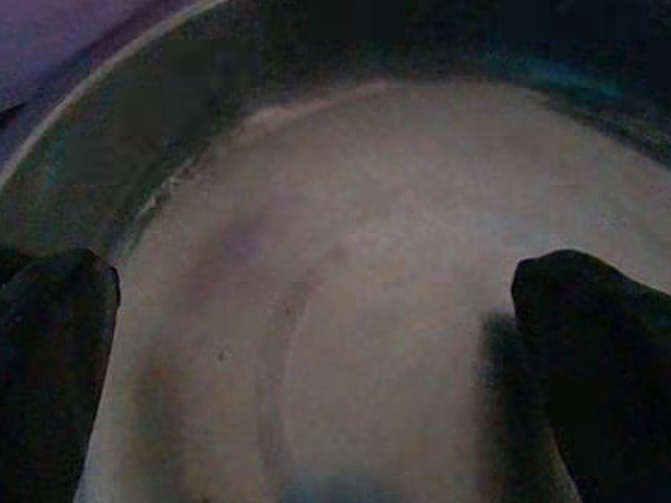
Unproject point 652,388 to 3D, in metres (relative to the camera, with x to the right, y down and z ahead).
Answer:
(0.034, 0.015, 0.067)

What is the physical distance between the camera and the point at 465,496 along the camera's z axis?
0.321 feet

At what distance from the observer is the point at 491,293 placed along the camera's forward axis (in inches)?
4.44

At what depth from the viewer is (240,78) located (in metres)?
0.116

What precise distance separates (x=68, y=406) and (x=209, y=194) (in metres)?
0.052

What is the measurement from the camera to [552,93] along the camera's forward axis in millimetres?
128

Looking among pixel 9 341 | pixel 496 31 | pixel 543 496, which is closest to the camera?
pixel 9 341

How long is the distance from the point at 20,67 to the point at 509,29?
0.092 metres

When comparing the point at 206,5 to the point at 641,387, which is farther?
the point at 206,5

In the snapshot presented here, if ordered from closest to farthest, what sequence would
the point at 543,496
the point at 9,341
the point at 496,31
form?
the point at 9,341, the point at 543,496, the point at 496,31

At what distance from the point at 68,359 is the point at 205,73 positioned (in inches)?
2.33

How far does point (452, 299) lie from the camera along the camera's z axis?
0.368 ft

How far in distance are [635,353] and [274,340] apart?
0.192 ft

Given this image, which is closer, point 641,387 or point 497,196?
point 641,387

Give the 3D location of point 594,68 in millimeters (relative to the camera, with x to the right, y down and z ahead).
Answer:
(52, -37, 124)

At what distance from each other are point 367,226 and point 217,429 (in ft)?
0.153

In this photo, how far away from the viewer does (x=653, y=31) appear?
0.381 ft

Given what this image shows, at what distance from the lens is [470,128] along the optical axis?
12.7 centimetres

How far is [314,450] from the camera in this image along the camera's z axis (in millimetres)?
100

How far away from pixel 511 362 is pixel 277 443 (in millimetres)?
42

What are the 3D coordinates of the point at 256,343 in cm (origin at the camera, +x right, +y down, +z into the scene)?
(-1.4, 1.6, 10.8)

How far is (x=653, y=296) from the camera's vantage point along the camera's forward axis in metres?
0.076

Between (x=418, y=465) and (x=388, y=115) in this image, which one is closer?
(x=418, y=465)
